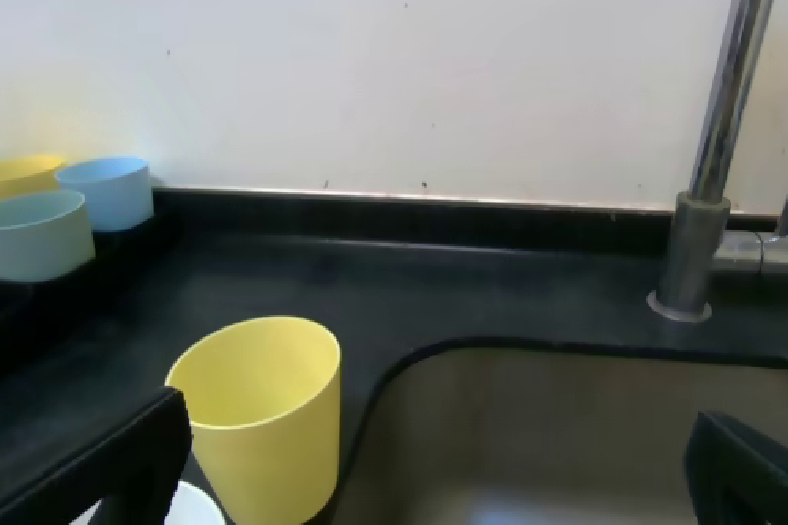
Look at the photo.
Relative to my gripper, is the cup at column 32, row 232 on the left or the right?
Left.
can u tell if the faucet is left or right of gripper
Right.
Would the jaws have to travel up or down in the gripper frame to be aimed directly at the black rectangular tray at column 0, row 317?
Down.
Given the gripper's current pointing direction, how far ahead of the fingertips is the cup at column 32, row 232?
Approximately 258 millimetres.
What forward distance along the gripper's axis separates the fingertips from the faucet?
Approximately 265 millimetres.
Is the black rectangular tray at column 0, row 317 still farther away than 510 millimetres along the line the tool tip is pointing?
No.
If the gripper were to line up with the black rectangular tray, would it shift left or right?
Left.
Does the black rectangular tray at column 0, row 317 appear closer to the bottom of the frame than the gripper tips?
No.
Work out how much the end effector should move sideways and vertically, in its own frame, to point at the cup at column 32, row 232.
Left: 300 millimetres, down: 91 millimetres.
